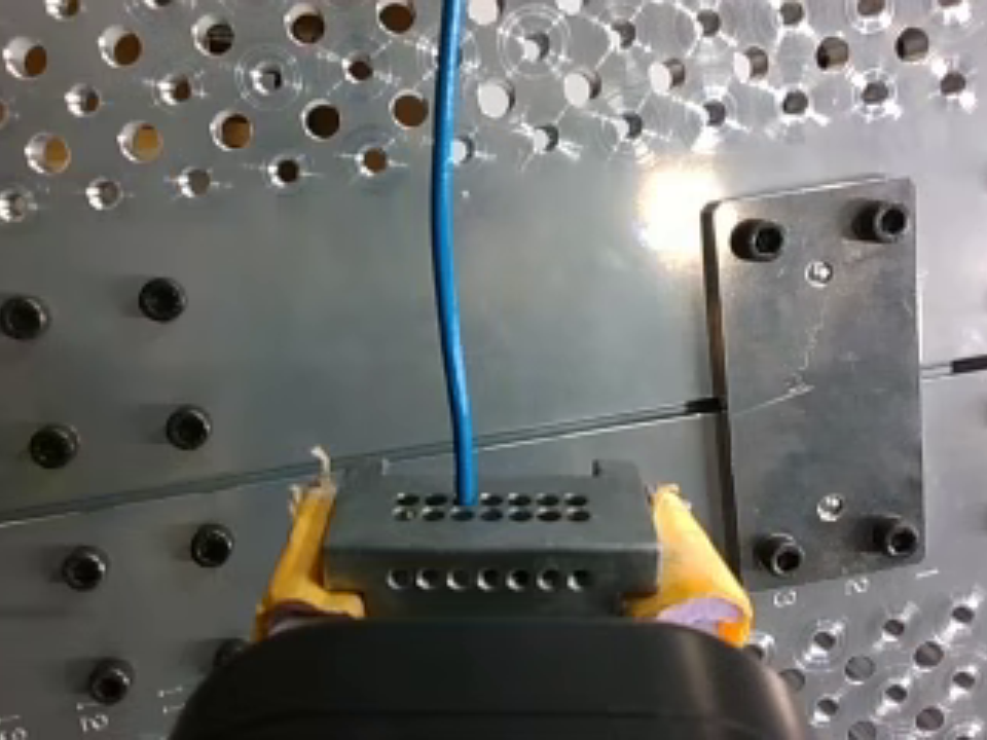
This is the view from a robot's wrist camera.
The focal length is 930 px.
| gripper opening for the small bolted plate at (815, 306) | 5 cm. |
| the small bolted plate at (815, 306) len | 10 cm. |
